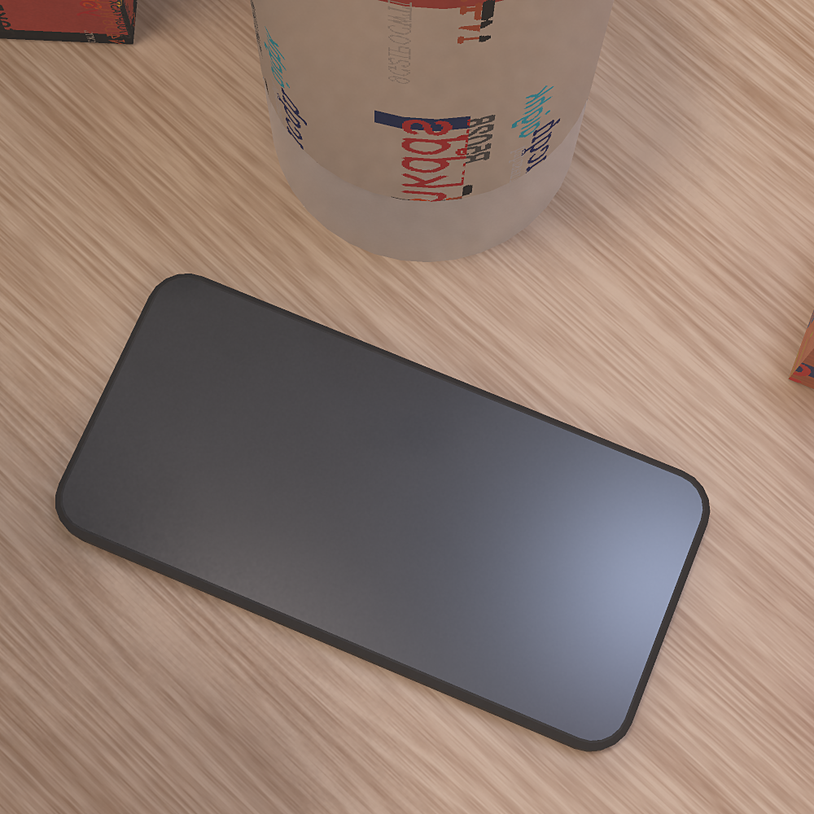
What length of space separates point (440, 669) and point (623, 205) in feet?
0.403

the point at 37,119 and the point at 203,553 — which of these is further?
the point at 37,119

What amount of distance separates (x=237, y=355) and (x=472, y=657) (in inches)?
3.50

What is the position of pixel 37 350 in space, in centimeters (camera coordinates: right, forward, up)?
(-8.8, 41.0, 1.4)

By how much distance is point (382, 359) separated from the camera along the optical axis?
1.319ft

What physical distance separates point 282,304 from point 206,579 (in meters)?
0.070

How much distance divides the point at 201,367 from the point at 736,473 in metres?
0.128

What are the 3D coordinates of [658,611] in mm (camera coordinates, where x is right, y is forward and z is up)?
(57, 387, -46)

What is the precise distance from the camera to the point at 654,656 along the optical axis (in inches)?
15.19

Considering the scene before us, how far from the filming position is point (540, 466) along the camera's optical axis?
39.6 cm

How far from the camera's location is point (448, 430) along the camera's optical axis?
39.8 cm

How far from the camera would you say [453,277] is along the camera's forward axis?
41.6 centimetres

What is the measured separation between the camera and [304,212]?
420 mm

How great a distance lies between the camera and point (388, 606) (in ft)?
1.271

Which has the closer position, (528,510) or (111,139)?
(528,510)

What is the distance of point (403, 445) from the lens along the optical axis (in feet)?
1.302
